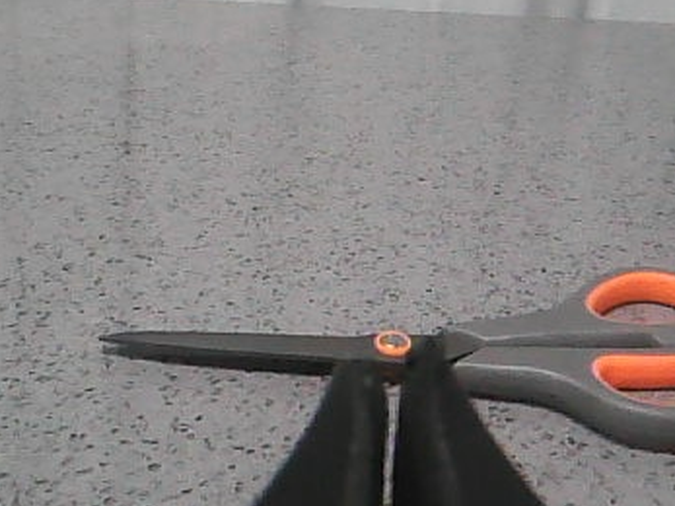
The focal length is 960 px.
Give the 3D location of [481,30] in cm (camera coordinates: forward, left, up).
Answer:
(59.2, -9.1, 14.0)

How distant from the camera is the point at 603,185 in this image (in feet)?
1.303

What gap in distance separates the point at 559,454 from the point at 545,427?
0.011m

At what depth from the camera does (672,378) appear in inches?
10.73

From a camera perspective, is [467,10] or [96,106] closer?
[96,106]

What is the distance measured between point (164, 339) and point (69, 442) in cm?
4.2

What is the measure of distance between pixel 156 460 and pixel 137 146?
0.645ft

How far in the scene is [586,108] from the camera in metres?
0.478

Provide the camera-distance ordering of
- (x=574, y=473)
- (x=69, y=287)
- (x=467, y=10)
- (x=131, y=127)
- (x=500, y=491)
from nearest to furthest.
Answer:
1. (x=500, y=491)
2. (x=574, y=473)
3. (x=69, y=287)
4. (x=131, y=127)
5. (x=467, y=10)

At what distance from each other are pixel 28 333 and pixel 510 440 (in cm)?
14.1

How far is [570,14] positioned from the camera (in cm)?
63.4

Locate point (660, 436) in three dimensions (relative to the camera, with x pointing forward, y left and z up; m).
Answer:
(0.253, -0.084, -0.048)

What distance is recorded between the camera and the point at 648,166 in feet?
1.371

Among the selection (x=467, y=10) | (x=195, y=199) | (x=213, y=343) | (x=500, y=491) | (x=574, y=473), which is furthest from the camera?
(x=467, y=10)

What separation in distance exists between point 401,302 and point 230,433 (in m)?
0.081

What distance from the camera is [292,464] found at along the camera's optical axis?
90 mm

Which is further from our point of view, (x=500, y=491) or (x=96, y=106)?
(x=96, y=106)

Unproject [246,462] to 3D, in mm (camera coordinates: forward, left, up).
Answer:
(245, 22, -51)

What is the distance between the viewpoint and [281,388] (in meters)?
0.271

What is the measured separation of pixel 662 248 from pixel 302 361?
155 mm

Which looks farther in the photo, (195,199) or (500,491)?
(195,199)

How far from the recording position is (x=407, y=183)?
39.0 centimetres

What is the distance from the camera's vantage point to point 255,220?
356 mm
